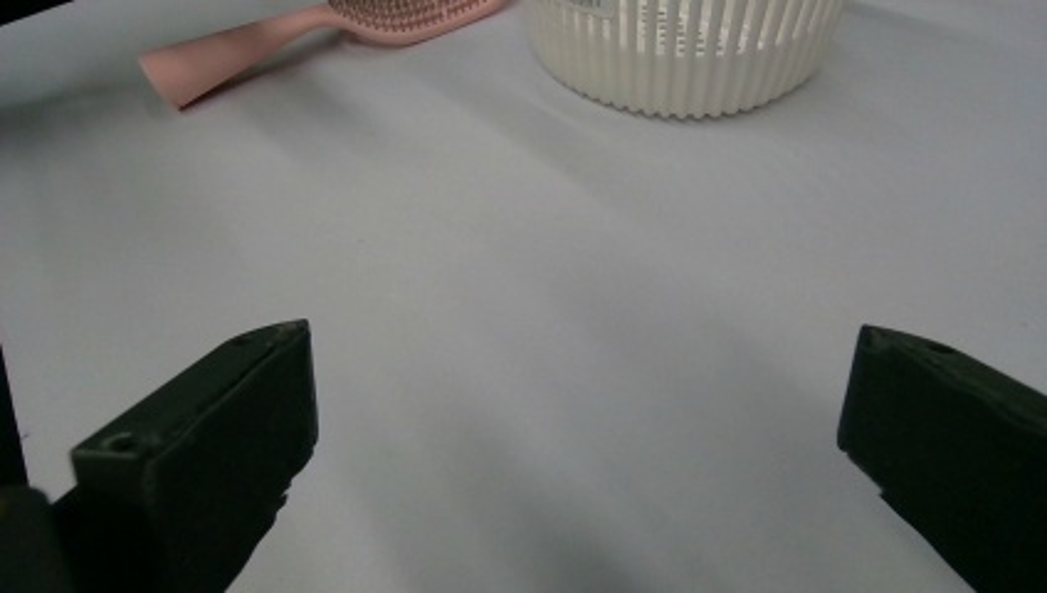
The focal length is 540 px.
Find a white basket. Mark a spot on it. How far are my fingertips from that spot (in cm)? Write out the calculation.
Where the fingertips would meet: at (565, 327), depth ~ 11.2 cm
White basket: at (638, 60), depth ~ 22.0 cm
Forward = object depth - fingertip depth = 22.0 - 11.2 = 10.8 cm
Right of the fingertips ~ 3.9 cm
Down from the fingertips ~ -10.3 cm
Distance = sqrt(forward**2 + right**2 + down**2) = sqrt(10.8**2 + 3.9**2 + (-10.3)**2) = 15.4 cm
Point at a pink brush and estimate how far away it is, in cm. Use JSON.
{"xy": [191, 67], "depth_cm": 29.2}
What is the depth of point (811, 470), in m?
0.139
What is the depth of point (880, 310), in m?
0.165
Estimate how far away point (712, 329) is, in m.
0.169
